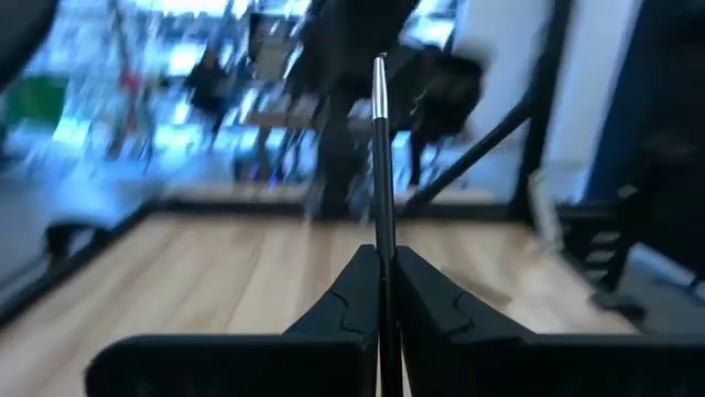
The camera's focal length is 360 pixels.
The camera sees the thin black brush at [380, 165] at a depth of 10.7 cm.
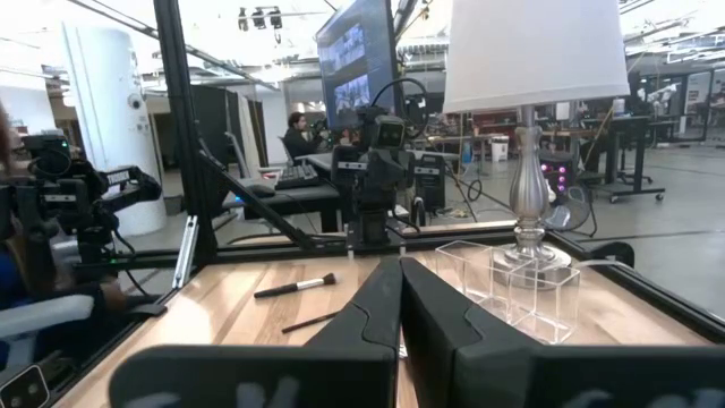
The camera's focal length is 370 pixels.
The camera sees the spot at pixel [274, 56] at a depth of 482.1 cm.
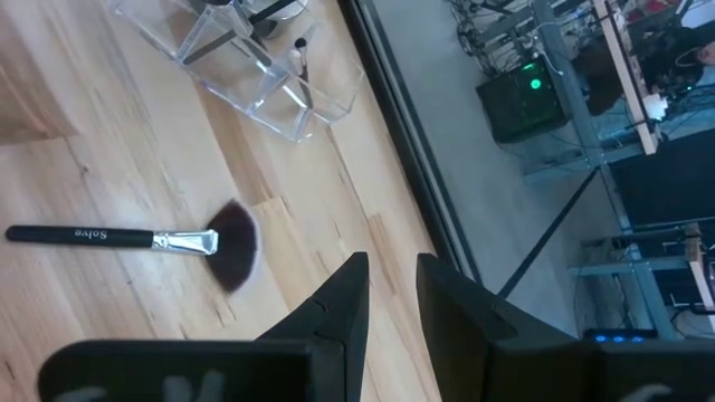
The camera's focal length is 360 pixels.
The camera sees the fan brush at [169, 241] at a depth of 25.2 cm.
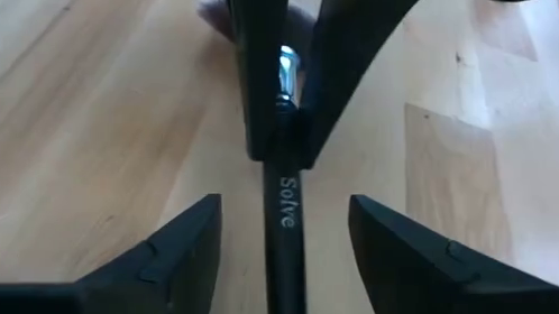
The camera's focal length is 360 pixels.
The camera sees the spot at pixel [85, 260] at a depth of 10.5 cm.
